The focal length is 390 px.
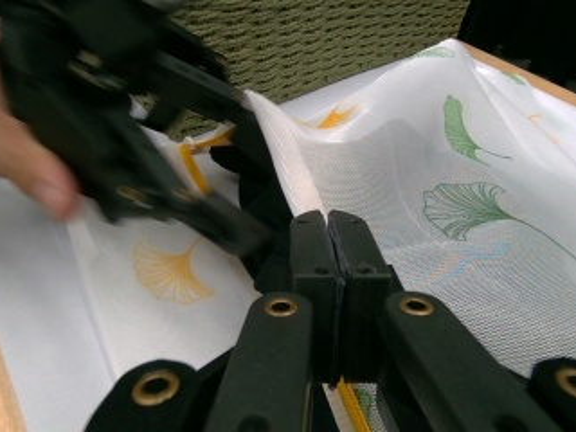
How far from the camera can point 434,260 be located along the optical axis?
247 mm

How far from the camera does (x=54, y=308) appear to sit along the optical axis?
21.5cm

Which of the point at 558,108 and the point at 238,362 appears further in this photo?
the point at 558,108

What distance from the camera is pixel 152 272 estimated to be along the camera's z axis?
0.227m

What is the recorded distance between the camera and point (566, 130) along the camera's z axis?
0.362 meters

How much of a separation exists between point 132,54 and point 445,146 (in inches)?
9.75

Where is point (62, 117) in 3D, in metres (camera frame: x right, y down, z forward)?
(-0.081, -0.035, 0.140)

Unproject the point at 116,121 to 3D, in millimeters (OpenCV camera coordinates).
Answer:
(-66, -37, 152)

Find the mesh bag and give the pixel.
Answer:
(495,180)

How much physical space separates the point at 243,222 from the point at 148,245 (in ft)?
0.288

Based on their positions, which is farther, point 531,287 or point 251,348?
point 531,287

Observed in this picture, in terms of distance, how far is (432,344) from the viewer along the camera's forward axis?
0.061 meters

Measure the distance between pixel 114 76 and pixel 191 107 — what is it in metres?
0.046

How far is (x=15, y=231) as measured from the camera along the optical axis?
0.813 ft

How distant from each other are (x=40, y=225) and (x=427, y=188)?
267mm

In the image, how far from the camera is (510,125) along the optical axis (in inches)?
13.65

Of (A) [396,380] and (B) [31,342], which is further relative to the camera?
(B) [31,342]

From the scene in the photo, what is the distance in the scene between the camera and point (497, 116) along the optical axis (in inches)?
13.72
